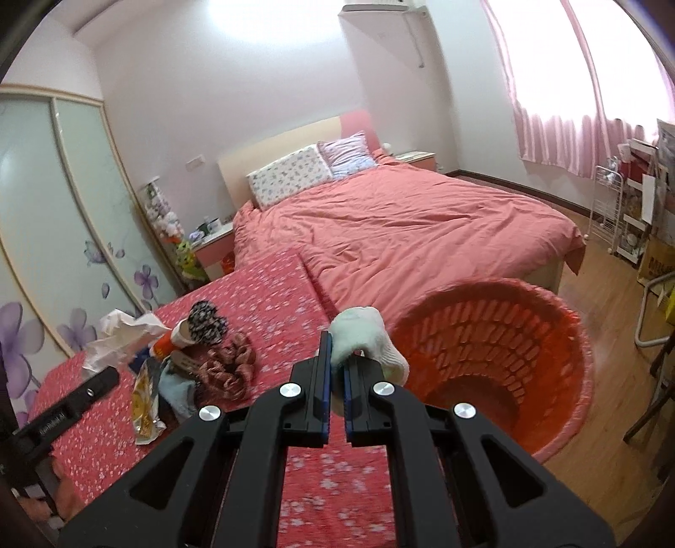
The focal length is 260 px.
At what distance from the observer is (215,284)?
1.856 ft

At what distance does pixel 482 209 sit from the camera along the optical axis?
3.332 ft

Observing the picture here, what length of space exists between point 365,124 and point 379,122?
0.22 metres

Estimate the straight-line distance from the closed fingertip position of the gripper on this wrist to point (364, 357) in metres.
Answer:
0.04

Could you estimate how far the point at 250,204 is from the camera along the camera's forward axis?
2038 mm

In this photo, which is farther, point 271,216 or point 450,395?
point 271,216

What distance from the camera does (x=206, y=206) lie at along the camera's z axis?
2.13 meters

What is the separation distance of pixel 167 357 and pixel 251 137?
7.339 ft

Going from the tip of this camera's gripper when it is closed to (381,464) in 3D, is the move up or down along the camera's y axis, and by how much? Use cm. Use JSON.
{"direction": "down", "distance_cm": 12.7}

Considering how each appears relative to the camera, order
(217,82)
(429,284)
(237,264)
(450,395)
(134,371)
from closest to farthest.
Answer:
(134,371) → (450,395) → (429,284) → (237,264) → (217,82)

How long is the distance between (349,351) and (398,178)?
5.977 ft

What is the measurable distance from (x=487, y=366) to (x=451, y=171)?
301.0cm

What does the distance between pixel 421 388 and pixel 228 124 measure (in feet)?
7.89

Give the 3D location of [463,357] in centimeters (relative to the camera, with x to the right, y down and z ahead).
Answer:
(22.3, 14.6, 40.7)

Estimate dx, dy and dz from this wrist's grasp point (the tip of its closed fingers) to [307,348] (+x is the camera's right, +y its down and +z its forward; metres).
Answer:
(-0.040, 0.058, 0.195)

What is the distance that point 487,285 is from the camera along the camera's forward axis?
326 mm

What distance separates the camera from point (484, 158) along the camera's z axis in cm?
234.6

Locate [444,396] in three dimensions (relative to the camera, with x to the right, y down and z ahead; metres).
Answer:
(0.201, 0.229, 0.424)

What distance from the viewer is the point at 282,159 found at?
2018 millimetres

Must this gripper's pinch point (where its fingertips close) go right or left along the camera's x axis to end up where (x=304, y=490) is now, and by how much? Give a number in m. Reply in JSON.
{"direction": "left", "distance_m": 0.030}

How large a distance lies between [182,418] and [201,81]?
2559mm

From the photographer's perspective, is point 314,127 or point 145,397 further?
point 314,127

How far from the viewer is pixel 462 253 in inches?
31.12

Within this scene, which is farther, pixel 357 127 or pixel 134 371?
pixel 357 127

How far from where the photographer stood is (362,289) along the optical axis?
78.9cm

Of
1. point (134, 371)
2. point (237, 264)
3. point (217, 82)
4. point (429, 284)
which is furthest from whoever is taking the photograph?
point (217, 82)

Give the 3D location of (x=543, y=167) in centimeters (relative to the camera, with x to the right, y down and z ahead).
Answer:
(189.1, -98.9, 167.3)
